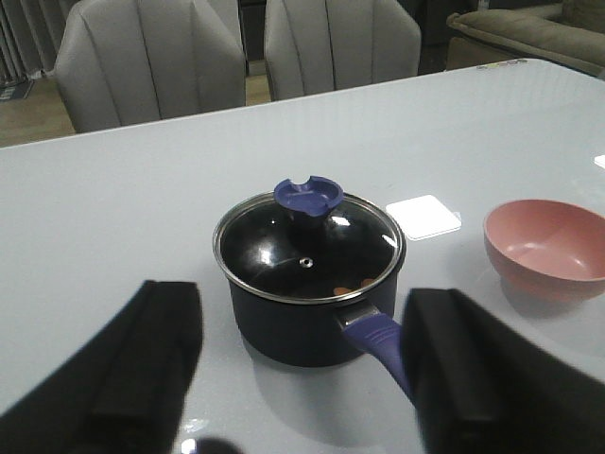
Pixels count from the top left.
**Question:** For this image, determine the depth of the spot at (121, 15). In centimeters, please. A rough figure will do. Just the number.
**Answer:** 124

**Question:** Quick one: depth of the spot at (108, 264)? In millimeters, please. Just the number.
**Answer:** 546

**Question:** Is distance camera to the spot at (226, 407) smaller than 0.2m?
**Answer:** No.

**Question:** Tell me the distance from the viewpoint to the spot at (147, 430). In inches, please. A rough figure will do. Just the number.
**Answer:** 3

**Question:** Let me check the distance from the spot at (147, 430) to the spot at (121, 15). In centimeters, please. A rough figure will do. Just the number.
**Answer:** 136

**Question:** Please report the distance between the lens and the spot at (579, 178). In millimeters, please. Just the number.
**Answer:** 662

